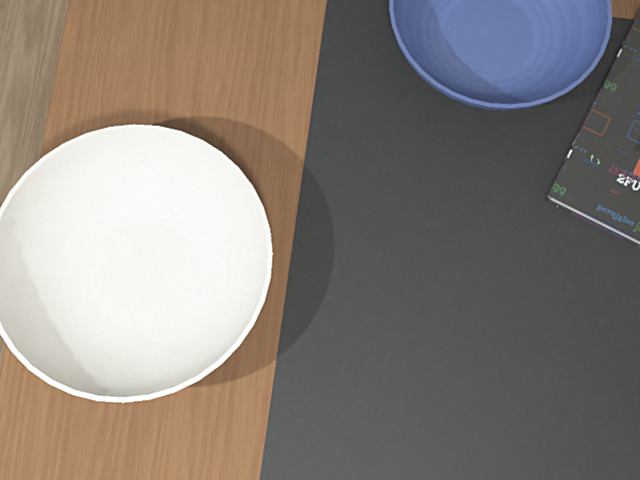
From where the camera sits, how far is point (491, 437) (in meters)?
0.575

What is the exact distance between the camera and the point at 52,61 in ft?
5.001

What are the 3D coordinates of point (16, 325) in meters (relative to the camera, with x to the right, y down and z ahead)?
(-0.204, 0.058, 0.553)

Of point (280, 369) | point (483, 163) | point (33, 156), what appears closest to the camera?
point (280, 369)

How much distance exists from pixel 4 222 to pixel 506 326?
361 millimetres

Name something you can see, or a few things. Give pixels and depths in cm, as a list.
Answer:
- bowl (131, 263): 60.4 cm

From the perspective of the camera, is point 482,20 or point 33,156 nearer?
point 482,20

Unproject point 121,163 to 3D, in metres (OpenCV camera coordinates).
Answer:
(-0.145, -0.056, 0.599)

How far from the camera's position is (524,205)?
2.038ft

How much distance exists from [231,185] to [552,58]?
0.897ft

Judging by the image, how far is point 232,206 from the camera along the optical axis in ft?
1.937

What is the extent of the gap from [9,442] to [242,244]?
21.2 centimetres

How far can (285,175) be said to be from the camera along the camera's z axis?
628mm

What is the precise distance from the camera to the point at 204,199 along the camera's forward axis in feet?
1.978

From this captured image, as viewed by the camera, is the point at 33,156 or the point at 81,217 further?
the point at 33,156

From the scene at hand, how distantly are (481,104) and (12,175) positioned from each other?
1093 mm

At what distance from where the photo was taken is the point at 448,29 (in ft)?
2.155

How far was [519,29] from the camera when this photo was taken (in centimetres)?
65.7
